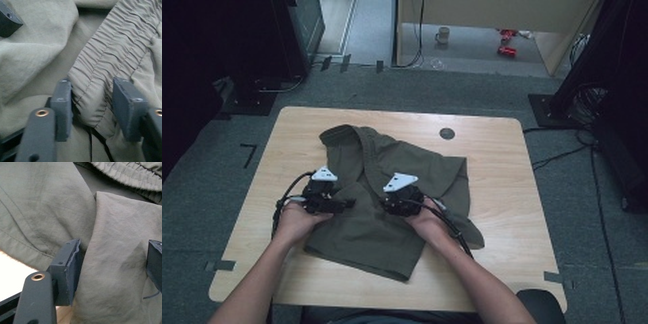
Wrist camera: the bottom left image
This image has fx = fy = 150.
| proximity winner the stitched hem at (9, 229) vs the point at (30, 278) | The point at (30, 278) |
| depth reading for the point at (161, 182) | 15.1 cm |
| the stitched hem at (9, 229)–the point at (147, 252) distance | 11.0 cm |
